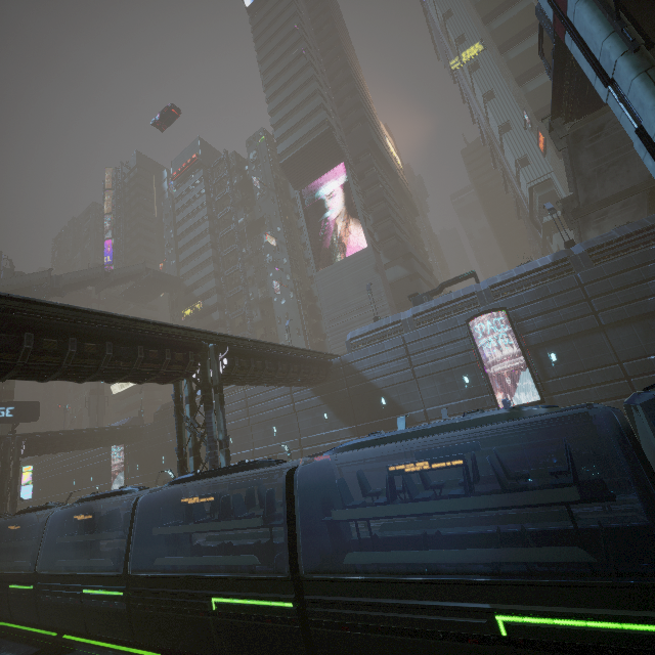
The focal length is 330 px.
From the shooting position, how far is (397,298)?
139ft

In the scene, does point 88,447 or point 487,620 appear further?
point 88,447

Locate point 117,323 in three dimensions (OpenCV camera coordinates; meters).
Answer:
(-9.39, -0.16, 14.62)

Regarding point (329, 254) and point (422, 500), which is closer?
point (422, 500)

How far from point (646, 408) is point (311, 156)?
152 ft

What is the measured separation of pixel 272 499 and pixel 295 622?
3081 mm

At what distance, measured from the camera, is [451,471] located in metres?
23.2

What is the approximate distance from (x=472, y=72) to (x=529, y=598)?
62817mm

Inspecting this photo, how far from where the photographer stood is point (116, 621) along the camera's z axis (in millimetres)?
12594

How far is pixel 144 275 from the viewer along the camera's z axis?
192 ft

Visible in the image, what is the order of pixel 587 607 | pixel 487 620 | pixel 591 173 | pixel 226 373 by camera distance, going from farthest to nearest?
pixel 591 173 > pixel 226 373 > pixel 487 620 > pixel 587 607

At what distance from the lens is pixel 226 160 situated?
62.0m

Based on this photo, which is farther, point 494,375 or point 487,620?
point 494,375

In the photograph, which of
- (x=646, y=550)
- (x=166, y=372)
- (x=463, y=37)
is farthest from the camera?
(x=463, y=37)

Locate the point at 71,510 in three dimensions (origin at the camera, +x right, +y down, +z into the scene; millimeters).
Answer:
(-14115, 10058, 18031)

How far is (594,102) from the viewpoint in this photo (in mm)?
18875

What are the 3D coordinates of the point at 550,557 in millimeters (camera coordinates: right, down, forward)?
(4227, 4363, 6219)

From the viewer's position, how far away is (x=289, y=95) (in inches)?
2013

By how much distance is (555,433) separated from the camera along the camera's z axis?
797 inches

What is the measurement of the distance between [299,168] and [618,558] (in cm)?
5196

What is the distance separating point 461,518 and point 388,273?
3699 cm

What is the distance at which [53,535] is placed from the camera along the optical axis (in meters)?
17.1

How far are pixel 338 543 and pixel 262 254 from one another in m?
50.1
